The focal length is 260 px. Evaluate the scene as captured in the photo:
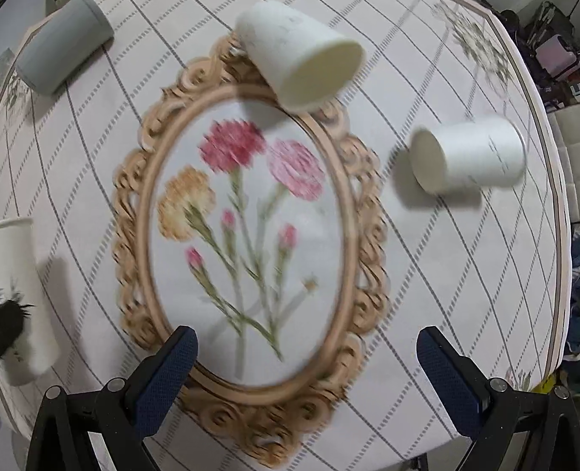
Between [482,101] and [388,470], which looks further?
[482,101]

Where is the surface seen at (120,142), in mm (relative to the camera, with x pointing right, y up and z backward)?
(-145, 82, -180)

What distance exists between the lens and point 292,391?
181 mm

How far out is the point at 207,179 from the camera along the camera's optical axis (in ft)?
0.609

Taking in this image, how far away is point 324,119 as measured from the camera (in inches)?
7.79

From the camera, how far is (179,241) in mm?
181

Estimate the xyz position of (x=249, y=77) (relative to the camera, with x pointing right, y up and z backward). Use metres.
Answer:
(-0.036, 0.136, -0.194)

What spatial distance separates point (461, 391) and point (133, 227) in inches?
8.69

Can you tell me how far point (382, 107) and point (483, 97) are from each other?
0.165 m

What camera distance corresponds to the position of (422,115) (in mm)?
209

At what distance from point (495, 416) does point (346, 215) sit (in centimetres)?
16.6

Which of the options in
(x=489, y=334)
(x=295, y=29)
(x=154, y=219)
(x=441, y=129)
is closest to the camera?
(x=295, y=29)

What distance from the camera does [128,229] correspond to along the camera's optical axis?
177 millimetres

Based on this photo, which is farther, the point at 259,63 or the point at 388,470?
the point at 388,470

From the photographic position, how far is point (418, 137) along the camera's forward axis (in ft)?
0.583

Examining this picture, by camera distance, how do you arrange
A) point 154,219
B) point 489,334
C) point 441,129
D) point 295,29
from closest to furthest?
point 295,29 → point 441,129 → point 154,219 → point 489,334

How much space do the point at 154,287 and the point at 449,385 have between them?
0.193 m

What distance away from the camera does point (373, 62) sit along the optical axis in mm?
208

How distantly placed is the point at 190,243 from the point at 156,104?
127mm

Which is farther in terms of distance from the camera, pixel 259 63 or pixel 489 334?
pixel 489 334

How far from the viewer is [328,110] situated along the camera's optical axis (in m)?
0.199

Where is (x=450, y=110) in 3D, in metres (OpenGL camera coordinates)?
(0.164, 0.135, -0.214)

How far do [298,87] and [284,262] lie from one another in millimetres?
124
